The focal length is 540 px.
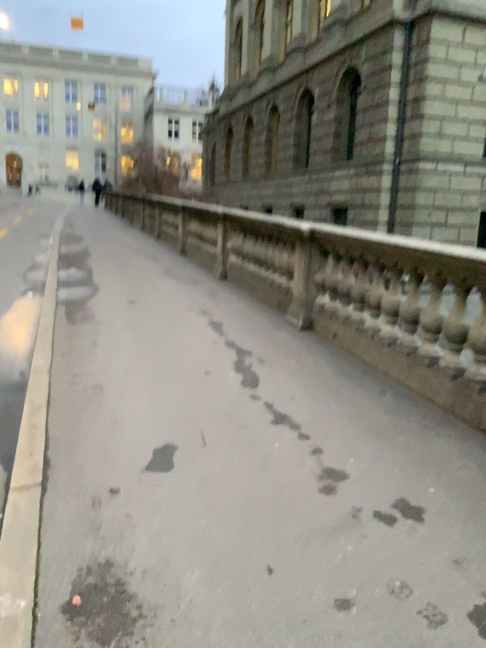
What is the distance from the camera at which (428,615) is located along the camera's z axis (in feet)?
6.23

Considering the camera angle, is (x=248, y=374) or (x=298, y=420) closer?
(x=298, y=420)

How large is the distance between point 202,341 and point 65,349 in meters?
1.15

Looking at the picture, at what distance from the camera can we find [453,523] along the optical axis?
2.44 m

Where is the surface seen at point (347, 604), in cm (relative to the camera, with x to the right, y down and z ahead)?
(38, 103, 193)

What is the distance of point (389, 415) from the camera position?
357cm

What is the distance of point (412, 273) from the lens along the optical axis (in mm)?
4102

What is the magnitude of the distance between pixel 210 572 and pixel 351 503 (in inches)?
31.7

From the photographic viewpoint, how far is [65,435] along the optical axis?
3.24m

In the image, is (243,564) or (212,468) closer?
(243,564)

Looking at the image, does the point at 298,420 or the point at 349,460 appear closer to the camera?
the point at 349,460

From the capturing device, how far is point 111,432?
3.28 meters

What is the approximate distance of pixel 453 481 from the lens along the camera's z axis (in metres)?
2.80

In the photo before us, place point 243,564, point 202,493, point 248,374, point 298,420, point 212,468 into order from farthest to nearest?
point 248,374
point 298,420
point 212,468
point 202,493
point 243,564

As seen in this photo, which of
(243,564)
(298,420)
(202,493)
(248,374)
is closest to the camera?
(243,564)

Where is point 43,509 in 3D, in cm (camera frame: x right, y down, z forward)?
(-94, 91, 256)

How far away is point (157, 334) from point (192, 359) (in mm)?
635

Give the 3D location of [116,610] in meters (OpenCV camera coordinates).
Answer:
(-0.44, 1.02, 1.87)

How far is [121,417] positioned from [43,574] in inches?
56.6

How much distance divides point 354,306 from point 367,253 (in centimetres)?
48

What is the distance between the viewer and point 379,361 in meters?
4.32

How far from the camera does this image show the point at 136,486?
2.72 m

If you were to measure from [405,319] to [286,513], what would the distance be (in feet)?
7.00
